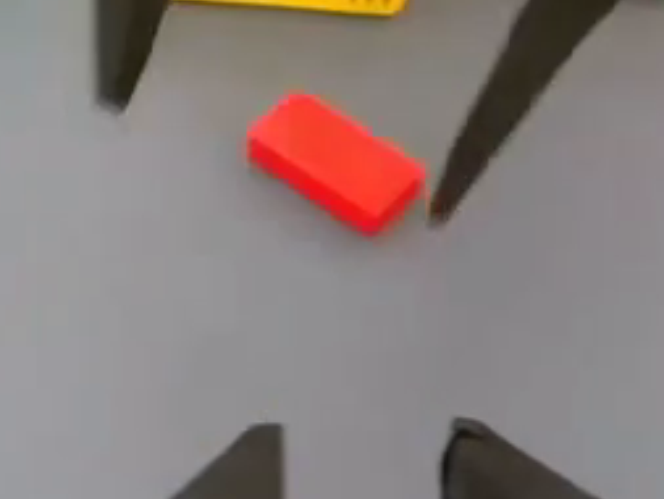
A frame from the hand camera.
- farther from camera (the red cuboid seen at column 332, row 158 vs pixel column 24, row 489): the red cuboid seen at column 332, row 158
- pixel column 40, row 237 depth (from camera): 29.9 cm
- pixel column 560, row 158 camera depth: 33.1 cm
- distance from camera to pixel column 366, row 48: 36.4 cm
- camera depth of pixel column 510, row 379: 27.3 cm
